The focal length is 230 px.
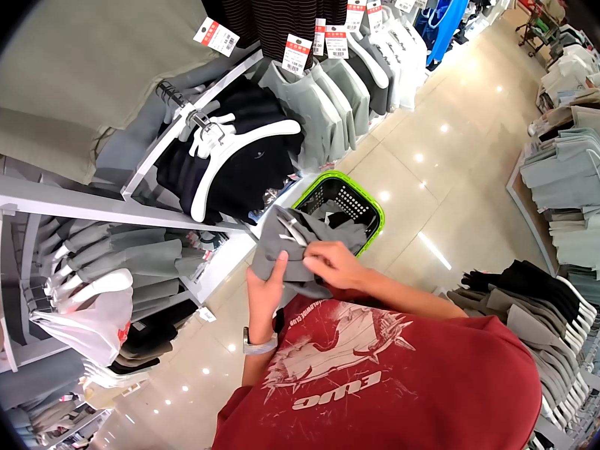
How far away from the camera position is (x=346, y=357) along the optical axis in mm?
270

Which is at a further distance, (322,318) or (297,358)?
(322,318)

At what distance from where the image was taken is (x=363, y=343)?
0.278 m

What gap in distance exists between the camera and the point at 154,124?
63.5 centimetres

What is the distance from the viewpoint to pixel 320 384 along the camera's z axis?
9.66 inches

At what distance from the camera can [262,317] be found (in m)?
0.342

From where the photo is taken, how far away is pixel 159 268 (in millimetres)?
597

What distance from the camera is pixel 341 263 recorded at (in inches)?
15.02

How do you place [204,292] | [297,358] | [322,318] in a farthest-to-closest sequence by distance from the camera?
1. [204,292]
2. [322,318]
3. [297,358]

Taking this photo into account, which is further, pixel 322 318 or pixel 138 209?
pixel 138 209

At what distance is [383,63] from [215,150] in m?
0.660

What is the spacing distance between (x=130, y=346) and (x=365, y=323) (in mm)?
1034

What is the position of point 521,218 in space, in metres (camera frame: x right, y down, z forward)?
(2.021, -0.078, 1.355)

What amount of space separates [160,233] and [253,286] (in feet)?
1.668

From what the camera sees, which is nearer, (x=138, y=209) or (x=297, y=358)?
(x=297, y=358)

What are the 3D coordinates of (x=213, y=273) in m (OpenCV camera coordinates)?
(-0.574, 0.319, 1.413)

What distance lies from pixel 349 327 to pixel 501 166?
2178 mm

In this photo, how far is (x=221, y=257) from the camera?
4.663ft

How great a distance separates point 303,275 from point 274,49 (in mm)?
435

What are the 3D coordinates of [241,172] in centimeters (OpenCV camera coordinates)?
(-23.0, -20.5, 85.8)

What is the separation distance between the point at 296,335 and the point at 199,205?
1.534 ft

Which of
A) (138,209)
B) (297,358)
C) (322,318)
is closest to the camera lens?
(297,358)

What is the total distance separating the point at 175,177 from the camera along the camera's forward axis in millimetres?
677
